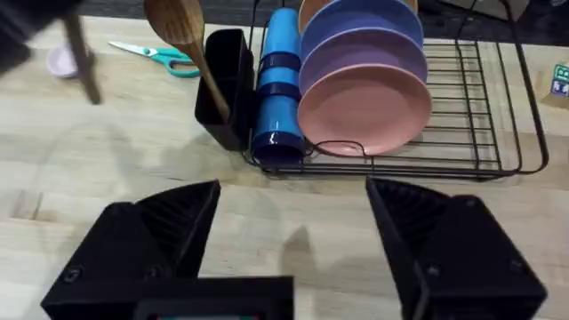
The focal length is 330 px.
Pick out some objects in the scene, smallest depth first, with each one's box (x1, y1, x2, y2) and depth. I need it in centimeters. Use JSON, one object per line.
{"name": "wooden spoon", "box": [144, 0, 230, 124], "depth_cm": 40.6}
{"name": "purple plate", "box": [300, 28, 428, 94], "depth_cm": 42.3}
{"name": "blue plate", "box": [301, 0, 423, 62], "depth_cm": 43.3}
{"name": "blue cup", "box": [252, 95, 305, 164], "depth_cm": 44.0}
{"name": "pink plate", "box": [298, 64, 432, 156], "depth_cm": 44.4}
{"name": "blue cup", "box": [257, 67, 301, 101], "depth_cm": 47.5}
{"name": "black utensil holder", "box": [195, 28, 258, 151], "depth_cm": 50.7}
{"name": "blue cup", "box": [261, 8, 301, 60], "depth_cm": 51.0}
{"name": "black wire dish rack", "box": [244, 0, 549, 181], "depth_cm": 53.6}
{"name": "teal scissors", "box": [108, 41, 199, 77], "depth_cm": 59.9}
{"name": "small pink bowl", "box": [46, 44, 92, 78], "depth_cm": 61.3}

